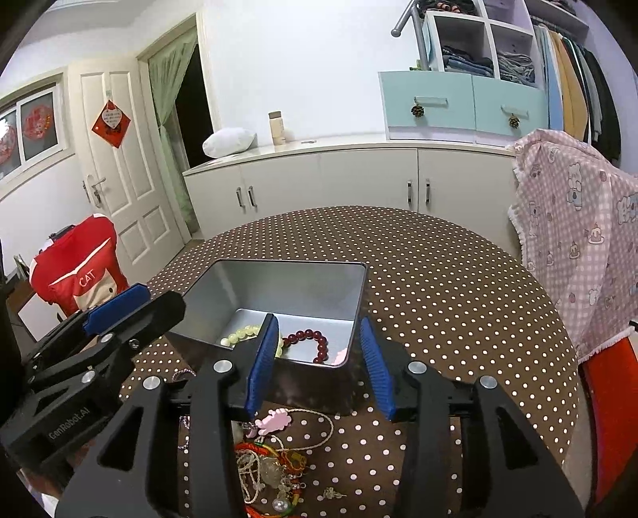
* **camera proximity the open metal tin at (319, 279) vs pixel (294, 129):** open metal tin at (319, 279)
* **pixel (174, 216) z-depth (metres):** 2.024
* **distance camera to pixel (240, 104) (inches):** 50.5
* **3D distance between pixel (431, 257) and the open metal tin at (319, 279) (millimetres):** 165
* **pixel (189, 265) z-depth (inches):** 14.3
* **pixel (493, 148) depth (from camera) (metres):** 0.660
